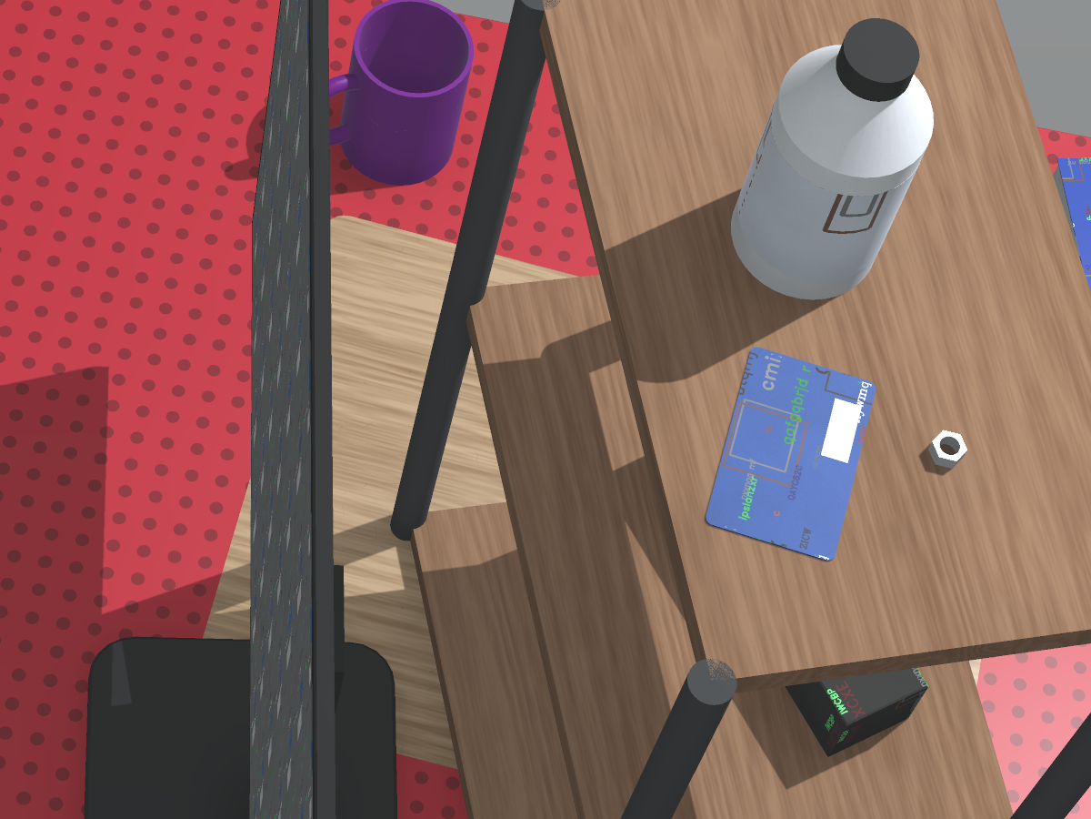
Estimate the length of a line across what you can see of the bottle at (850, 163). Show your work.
True size ≈ 6.1 cm
Opposite edges: (764, 128), (908, 186)
Size in the image = √((908 - 764)² + (186 - 128)²) = 155 px
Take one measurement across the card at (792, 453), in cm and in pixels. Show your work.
True size ≈ 5.4 cm
Opposite edges: (728, 436), (856, 471)
Size in the image = √((856 - 728)² + (471 - 436)²) = 133 px
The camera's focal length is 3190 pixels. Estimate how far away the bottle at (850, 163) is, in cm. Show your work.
Distance from the camera = focal length × true size / size in the image = 3190 × 6.1 / 155 = 125.5 cm
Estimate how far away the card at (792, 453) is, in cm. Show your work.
Distance from the camera = focal length × true size / size in the image = 3190 × 5.4 / 133 = 129.5 cm
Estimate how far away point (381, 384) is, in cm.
188.1
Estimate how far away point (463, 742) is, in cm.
176.4
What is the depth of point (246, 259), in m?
1.91
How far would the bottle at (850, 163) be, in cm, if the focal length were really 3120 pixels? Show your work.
Distance from the camera = focal length × true size / size in the image = 3120 × 6.1 / 155 = 122.8 cm
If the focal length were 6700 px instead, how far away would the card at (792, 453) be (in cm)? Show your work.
Distance from the camera = focal length × true size / size in the image = 6700 × 5.4 / 133 = 272.0 cm
